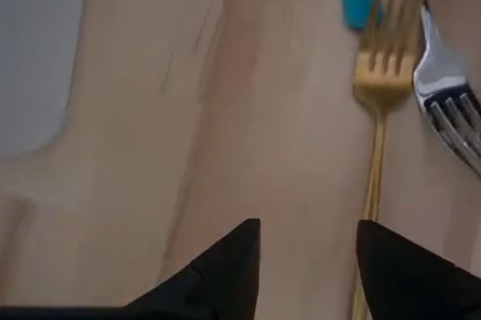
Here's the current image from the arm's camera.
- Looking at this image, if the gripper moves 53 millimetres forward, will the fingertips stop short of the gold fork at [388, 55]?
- Yes.
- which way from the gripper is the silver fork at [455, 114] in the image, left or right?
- Right.
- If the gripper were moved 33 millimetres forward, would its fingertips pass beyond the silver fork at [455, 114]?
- No.
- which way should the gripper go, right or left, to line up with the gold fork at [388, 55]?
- Right.
